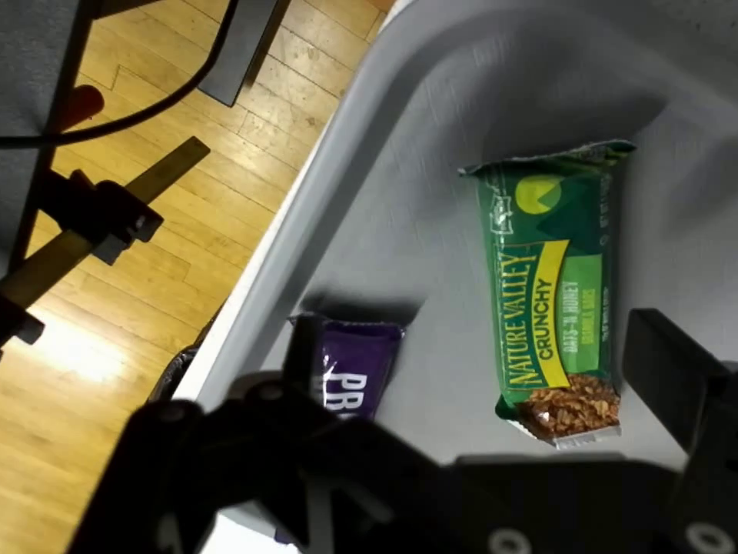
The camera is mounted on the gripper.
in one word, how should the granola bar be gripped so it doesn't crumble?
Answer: gently
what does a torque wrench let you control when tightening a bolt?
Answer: how much torque is applied
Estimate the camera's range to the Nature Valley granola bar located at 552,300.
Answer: Approximately 0.202 meters.
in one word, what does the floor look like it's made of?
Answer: wood
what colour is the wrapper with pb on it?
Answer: it's purple.
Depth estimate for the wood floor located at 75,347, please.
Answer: Approximately 1.538 meters.
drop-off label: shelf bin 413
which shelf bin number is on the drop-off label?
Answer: the label says shelf bin 413.
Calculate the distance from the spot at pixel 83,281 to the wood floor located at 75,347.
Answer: Approximately 0.242 meters.
